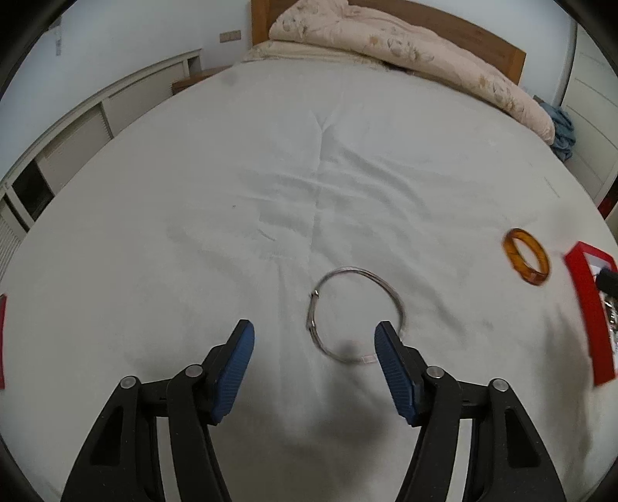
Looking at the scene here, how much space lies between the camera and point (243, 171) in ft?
0.815

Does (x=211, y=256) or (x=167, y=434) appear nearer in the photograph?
(x=167, y=434)

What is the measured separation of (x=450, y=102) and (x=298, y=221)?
2.570 feet

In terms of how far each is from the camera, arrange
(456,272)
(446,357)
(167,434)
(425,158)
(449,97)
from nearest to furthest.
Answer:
(167,434) < (446,357) < (456,272) < (425,158) < (449,97)

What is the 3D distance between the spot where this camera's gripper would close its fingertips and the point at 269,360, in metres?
0.039

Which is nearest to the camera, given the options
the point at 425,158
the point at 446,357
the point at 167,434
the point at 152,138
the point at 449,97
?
the point at 167,434

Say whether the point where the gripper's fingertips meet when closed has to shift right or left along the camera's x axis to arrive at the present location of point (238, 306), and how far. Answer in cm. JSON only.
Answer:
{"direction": "left", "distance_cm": 5.2}

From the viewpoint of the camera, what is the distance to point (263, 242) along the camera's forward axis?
191 millimetres

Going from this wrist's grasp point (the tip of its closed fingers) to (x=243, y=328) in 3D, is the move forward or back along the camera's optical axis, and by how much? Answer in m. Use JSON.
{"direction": "back", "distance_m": 0.024}

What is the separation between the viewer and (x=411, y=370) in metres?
0.077

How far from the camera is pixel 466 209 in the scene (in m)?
0.230

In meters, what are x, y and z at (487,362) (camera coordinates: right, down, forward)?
(0.133, 0.076, 0.135)

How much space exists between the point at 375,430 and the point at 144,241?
248 millimetres

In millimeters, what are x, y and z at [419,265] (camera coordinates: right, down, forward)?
(86, 2, 183)

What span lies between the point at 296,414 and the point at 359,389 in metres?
0.041

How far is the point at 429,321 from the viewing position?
0.156 meters

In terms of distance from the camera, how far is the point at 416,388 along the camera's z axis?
0.225 feet

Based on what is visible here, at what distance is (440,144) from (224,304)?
397 mm

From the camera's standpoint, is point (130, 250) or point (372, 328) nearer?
point (372, 328)

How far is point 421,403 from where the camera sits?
0.208 ft

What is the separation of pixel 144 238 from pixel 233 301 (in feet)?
0.412

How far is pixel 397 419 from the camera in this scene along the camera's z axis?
0.387 ft

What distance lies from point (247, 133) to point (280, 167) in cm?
11.7

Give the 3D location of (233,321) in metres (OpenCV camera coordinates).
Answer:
(-0.055, 0.040, 0.152)

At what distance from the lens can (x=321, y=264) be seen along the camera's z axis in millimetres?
181

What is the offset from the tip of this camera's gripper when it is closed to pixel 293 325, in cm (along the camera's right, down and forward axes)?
(-1.3, 0.6, 2.2)

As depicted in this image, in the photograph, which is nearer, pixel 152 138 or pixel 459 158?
pixel 459 158
